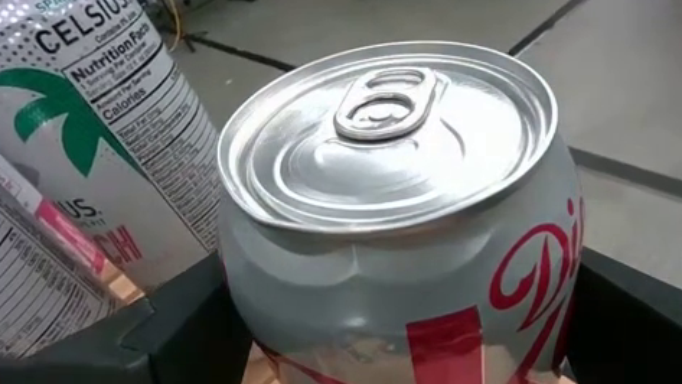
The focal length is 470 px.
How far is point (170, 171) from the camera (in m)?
0.141
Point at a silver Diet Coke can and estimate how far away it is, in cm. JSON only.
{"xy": [401, 221], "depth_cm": 6.2}
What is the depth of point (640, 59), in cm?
192.5
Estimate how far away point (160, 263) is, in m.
0.151
